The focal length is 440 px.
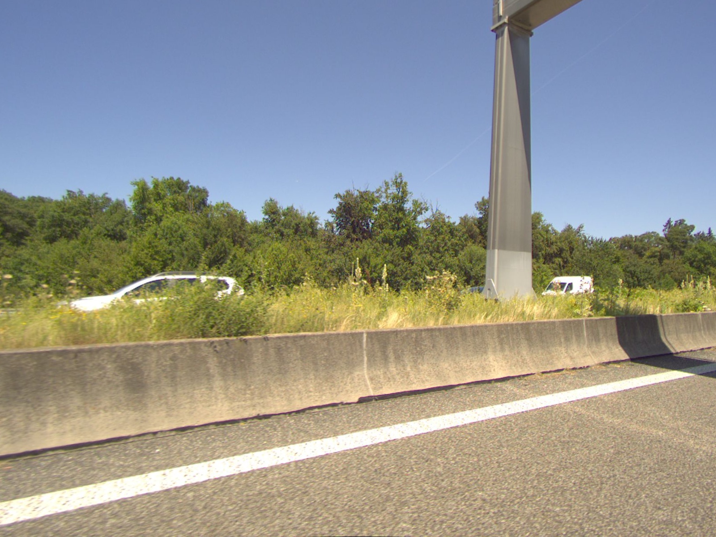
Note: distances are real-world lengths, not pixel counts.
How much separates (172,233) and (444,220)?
110 feet

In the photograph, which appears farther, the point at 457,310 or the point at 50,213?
the point at 50,213

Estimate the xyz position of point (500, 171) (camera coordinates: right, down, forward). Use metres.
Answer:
(3.01, -1.97, 9.31)

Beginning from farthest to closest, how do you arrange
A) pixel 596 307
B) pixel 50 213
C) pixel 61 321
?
1. pixel 50 213
2. pixel 596 307
3. pixel 61 321

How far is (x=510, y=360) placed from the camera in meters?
6.51

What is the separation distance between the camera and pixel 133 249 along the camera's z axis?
1715 inches

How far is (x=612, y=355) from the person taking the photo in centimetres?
772

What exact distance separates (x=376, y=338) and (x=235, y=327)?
5.56ft

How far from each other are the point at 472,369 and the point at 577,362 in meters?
2.40

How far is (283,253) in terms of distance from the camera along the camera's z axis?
153 ft

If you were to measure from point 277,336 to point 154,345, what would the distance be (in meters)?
1.21

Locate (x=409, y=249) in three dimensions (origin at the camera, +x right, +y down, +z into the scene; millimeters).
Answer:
(6683, -2442, 57450)

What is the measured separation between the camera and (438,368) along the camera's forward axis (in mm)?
5772

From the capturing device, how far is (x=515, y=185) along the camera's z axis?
954 centimetres

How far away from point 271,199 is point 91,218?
23.9 m

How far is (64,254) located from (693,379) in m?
58.0

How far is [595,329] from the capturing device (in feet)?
25.6

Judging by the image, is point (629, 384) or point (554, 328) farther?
point (554, 328)

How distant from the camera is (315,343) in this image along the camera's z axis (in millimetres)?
4952

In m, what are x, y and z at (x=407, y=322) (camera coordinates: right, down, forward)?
(0.68, 0.72, 6.10)

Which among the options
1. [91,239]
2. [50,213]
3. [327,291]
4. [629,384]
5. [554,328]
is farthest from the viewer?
[50,213]

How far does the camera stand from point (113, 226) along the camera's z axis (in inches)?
2358

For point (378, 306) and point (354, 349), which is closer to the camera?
point (354, 349)
